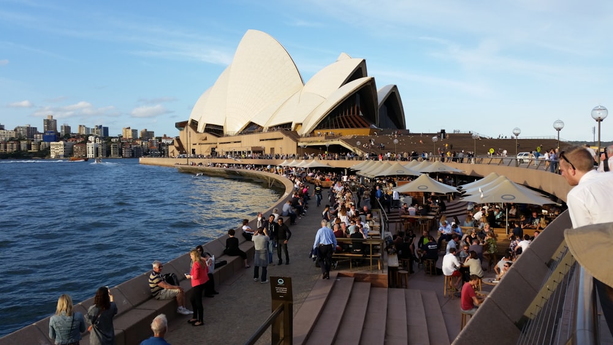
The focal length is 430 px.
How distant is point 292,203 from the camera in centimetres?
1462

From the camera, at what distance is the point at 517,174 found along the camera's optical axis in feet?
57.4

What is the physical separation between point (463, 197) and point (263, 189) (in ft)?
86.4

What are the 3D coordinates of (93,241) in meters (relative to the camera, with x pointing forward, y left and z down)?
(17.77, 8.71, 2.83)

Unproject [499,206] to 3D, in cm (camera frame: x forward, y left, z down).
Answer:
(1428, -635, 113)

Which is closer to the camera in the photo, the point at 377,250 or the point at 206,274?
the point at 206,274

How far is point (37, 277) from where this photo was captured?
40.8 feet

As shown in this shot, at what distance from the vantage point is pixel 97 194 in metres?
37.5

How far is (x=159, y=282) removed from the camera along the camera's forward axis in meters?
6.15

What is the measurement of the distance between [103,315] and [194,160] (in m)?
75.5

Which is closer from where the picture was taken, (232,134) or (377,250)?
(377,250)

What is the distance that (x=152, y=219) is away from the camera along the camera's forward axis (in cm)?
2312

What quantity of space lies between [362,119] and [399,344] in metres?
49.0

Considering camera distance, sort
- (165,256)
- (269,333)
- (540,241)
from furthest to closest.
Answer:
(165,256) → (269,333) → (540,241)

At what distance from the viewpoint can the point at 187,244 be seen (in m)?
16.5

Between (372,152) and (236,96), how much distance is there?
35.3m

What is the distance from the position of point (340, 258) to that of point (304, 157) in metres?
37.6

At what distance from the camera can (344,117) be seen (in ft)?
177

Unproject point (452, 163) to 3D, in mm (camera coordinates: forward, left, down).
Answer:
(26094, -8777, -552)

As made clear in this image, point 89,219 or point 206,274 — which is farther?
point 89,219

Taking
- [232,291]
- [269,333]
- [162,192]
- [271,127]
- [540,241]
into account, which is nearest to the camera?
[540,241]

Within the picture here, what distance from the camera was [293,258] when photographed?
9453mm

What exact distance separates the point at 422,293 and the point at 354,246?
58.7 inches
